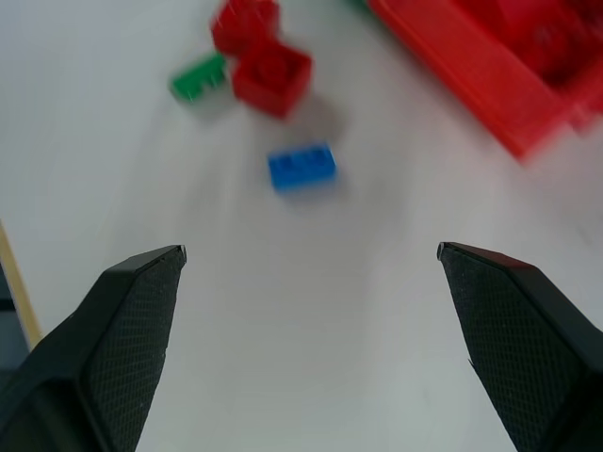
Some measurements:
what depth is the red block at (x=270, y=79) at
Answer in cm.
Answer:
19.3 centimeters
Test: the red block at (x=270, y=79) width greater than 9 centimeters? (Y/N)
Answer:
N
